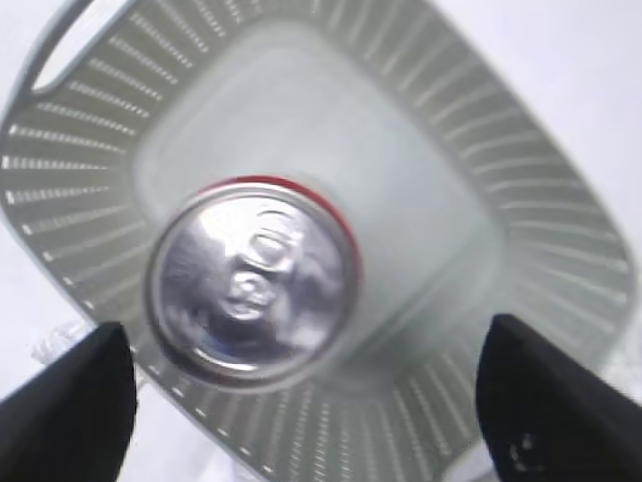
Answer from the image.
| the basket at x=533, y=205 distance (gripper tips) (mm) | 153 |
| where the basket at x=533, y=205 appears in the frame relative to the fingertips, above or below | above |
